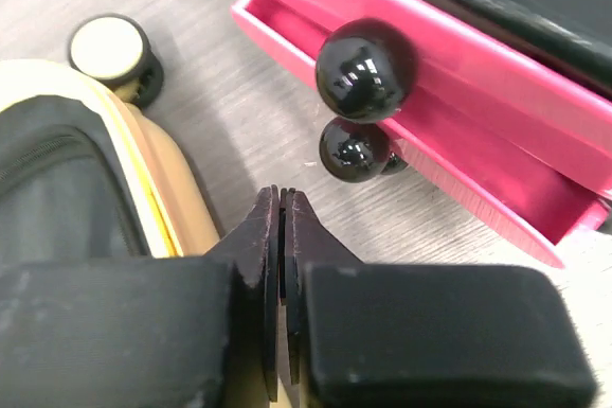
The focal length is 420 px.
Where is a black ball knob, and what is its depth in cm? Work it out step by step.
Location: (365, 74)
Endpoints: (339, 114), (391, 28)
Size in pixels = √((391 - 339)² + (114 - 28)²) = 100 px
True size ≈ 2.8 cm
Distance = focal length × true size / size in pixels = 420 × 2.8 / 100 = 11.8 cm
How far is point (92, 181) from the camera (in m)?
0.22
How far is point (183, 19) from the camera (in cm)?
33.1
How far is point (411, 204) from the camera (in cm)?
25.7
